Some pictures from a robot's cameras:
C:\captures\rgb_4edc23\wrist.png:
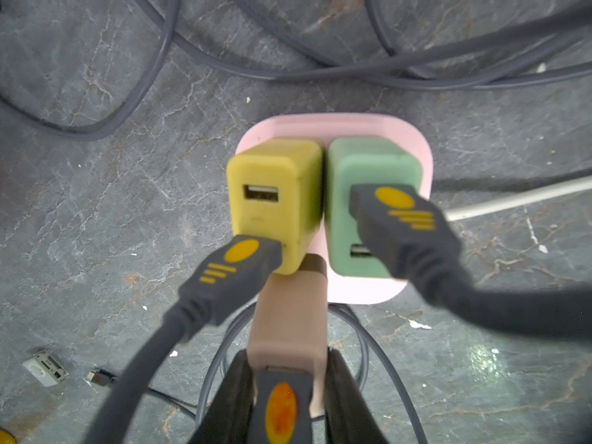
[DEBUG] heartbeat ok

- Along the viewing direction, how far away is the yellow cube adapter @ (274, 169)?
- The yellow cube adapter @ (274, 169) is at a depth of 0.076 metres.
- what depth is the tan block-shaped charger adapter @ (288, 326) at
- The tan block-shaped charger adapter @ (288, 326) appears at a camera distance of 0.080 metres.
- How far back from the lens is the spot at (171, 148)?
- Looking through the camera, the spot at (171, 148) is about 0.160 metres away.
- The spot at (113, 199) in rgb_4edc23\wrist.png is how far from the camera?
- By my estimate, the spot at (113, 199) in rgb_4edc23\wrist.png is 0.183 metres from the camera.
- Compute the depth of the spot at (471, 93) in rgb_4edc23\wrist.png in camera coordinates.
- Measured from the camera, the spot at (471, 93) in rgb_4edc23\wrist.png is 0.126 metres away.
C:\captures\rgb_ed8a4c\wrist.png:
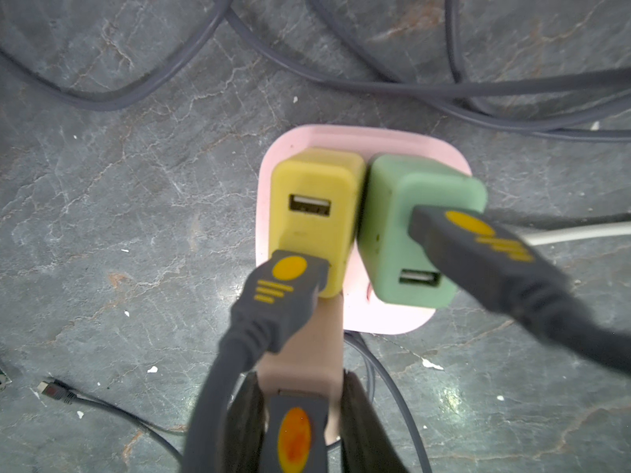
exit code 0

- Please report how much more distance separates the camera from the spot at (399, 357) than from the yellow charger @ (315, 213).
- Taking the yellow charger @ (315, 213) as the reference, the spot at (399, 357) is farther away by 0.110 metres.
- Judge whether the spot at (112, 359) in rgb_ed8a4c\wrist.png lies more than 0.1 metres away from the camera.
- yep
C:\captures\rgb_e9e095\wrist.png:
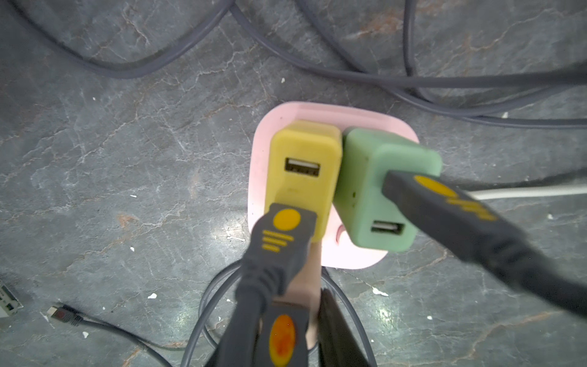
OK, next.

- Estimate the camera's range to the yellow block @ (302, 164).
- The camera sees the yellow block @ (302, 164) at a depth of 0.082 metres.
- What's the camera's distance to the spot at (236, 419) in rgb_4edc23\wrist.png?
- The camera sees the spot at (236, 419) in rgb_4edc23\wrist.png at a depth of 0.060 metres.
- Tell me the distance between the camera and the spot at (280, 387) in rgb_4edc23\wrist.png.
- The camera sees the spot at (280, 387) in rgb_4edc23\wrist.png at a depth of 0.073 metres.
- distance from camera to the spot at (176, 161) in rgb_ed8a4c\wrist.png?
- The depth of the spot at (176, 161) in rgb_ed8a4c\wrist.png is 0.154 metres.
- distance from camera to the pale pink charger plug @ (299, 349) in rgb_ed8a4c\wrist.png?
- From the lens, the pale pink charger plug @ (299, 349) in rgb_ed8a4c\wrist.png is about 0.080 metres away.
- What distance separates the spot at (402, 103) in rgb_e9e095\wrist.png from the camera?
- The distance from the camera to the spot at (402, 103) in rgb_e9e095\wrist.png is 0.133 metres.
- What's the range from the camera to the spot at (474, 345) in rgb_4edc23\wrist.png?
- The camera is separated from the spot at (474, 345) in rgb_4edc23\wrist.png by 0.182 metres.
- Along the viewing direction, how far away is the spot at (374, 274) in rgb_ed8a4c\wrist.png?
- From where the picture was taken, the spot at (374, 274) in rgb_ed8a4c\wrist.png is about 0.091 metres away.
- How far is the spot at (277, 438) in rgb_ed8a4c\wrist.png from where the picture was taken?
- The spot at (277, 438) in rgb_ed8a4c\wrist.png is at a depth of 0.065 metres.
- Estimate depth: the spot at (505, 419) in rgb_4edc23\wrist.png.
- The spot at (505, 419) in rgb_4edc23\wrist.png sits 0.204 metres from the camera.
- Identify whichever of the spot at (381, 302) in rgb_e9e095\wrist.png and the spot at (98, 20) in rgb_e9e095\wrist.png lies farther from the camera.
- Checking the spot at (381, 302) in rgb_e9e095\wrist.png against the spot at (98, 20) in rgb_e9e095\wrist.png, the farther from the camera turns out to be the spot at (381, 302) in rgb_e9e095\wrist.png.
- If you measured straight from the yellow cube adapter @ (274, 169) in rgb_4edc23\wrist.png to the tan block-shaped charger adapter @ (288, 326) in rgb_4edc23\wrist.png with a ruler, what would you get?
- Measured point to point, the yellow cube adapter @ (274, 169) in rgb_4edc23\wrist.png and the tan block-shaped charger adapter @ (288, 326) in rgb_4edc23\wrist.png are 0.047 metres apart.
